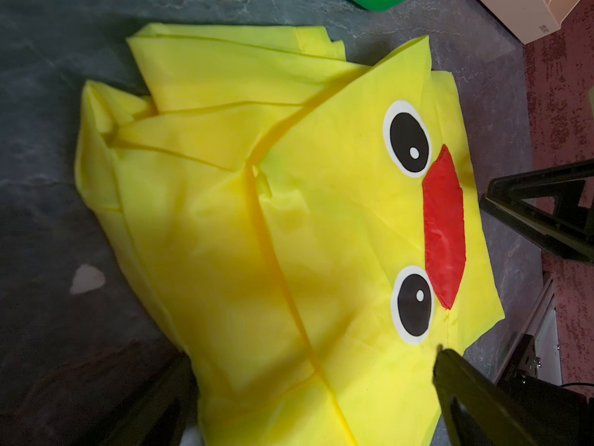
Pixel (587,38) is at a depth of 372 mm.
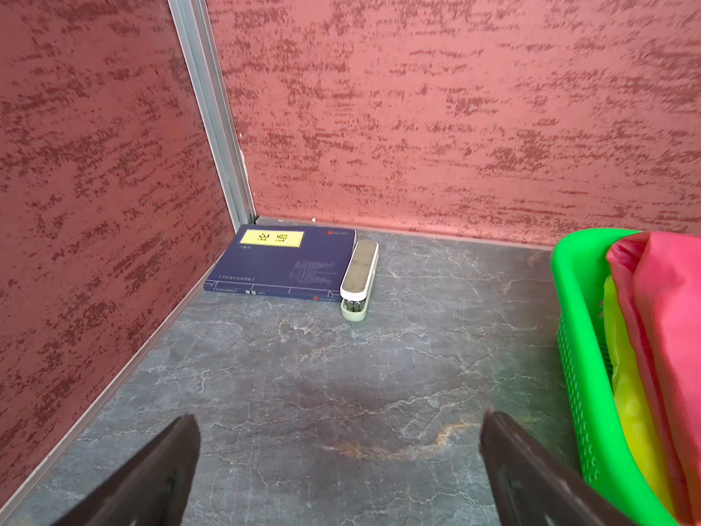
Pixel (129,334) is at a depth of 359 mm.
